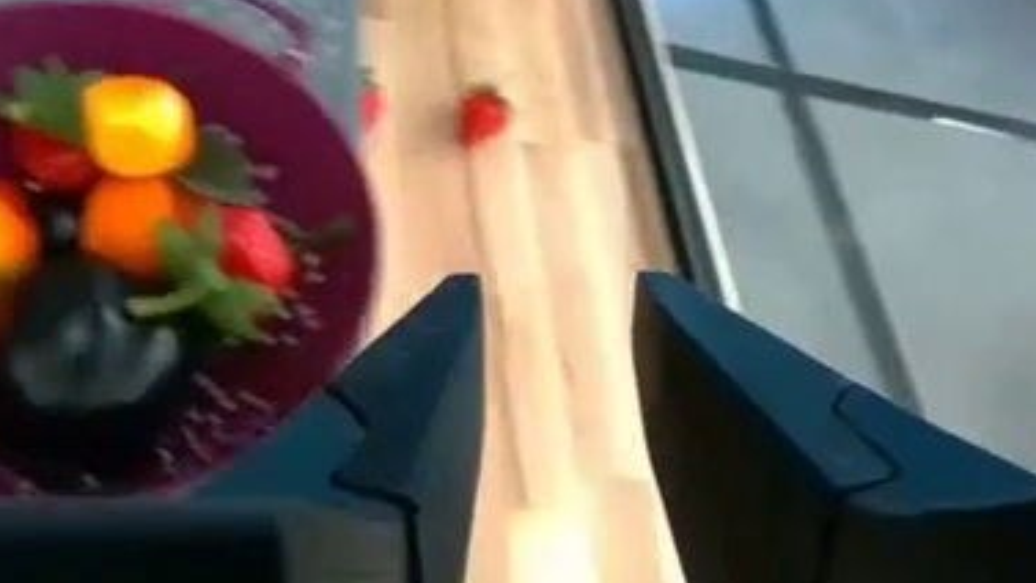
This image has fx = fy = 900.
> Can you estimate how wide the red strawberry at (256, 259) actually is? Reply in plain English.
The breadth of the red strawberry at (256, 259) is about 18 mm.
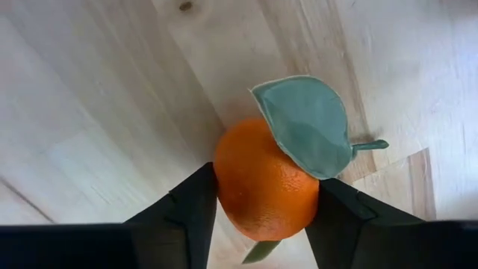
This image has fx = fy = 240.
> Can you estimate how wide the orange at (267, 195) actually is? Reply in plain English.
The breadth of the orange at (267, 195) is about 42 mm.
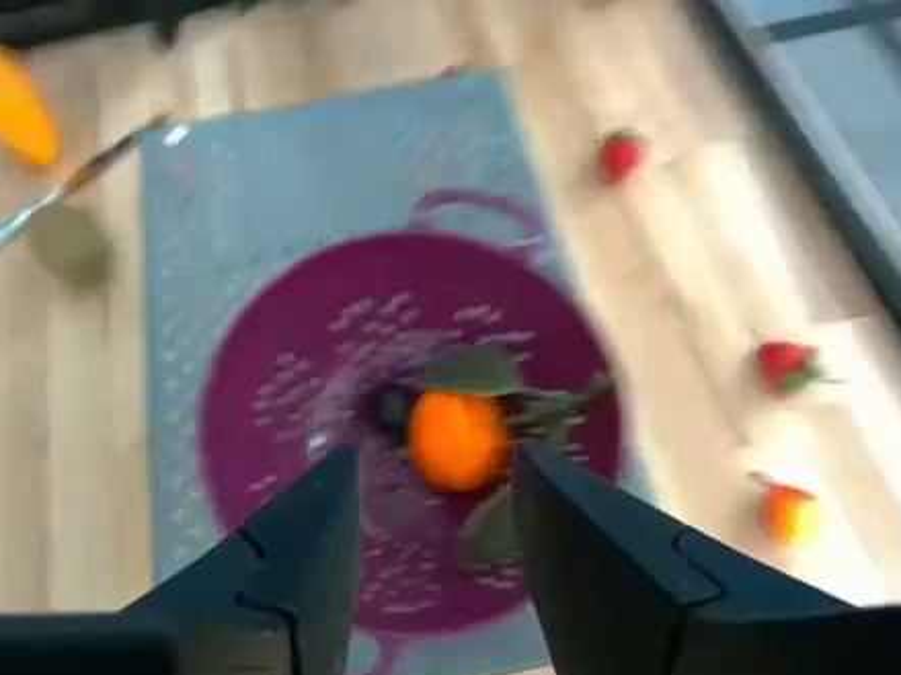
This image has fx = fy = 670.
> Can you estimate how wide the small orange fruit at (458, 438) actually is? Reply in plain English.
The breadth of the small orange fruit at (458, 438) is about 38 mm.
